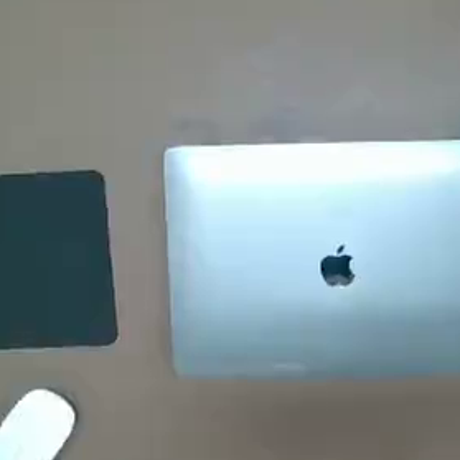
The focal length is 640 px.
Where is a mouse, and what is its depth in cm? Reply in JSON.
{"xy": [27, 441], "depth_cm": 60.3}
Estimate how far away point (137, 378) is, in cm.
60.9
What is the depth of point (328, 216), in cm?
57.1
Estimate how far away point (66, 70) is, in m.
0.573
